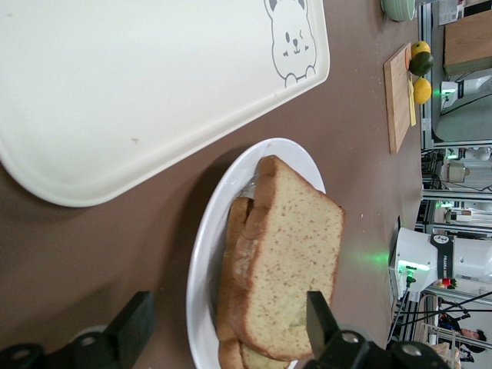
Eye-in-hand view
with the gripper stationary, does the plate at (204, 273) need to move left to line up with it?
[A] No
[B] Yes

[A] No

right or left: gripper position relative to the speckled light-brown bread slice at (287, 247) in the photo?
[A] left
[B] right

[A] left

